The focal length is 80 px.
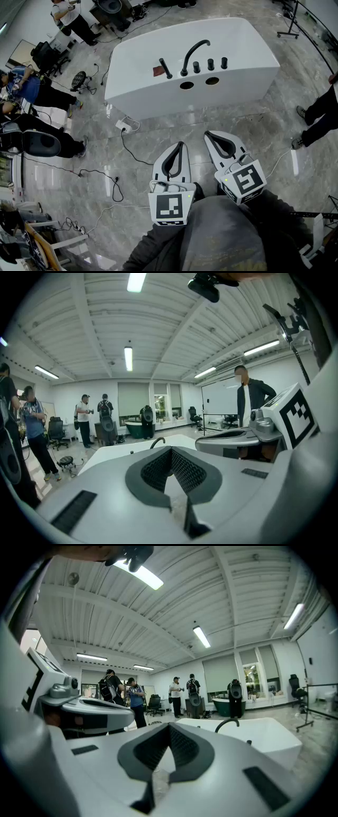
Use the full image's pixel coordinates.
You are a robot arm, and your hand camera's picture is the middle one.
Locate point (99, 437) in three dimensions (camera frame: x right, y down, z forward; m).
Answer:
(-2.710, 1.135, 2.369)

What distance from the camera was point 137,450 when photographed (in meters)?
0.981

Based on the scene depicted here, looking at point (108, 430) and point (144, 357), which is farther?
point (144, 357)

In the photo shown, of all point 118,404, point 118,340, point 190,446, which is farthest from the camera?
point 118,404

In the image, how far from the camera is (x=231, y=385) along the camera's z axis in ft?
5.199

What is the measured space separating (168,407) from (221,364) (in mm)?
3375

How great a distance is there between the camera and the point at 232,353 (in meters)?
2.096

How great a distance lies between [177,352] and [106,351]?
217.3 centimetres

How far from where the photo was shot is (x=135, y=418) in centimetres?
372.4

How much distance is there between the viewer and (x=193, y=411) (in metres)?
4.472

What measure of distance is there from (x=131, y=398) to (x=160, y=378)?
173.9cm

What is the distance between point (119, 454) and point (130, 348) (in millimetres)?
2081

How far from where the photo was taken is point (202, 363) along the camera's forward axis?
2881mm

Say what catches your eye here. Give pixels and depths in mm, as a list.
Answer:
- bathtub (135,431): 2946 mm

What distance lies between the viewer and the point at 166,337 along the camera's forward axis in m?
1.621

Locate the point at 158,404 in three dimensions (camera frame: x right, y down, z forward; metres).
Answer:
(-0.607, -0.172, 4.177)

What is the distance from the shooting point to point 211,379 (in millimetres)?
4036

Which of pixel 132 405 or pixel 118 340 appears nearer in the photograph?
pixel 118 340
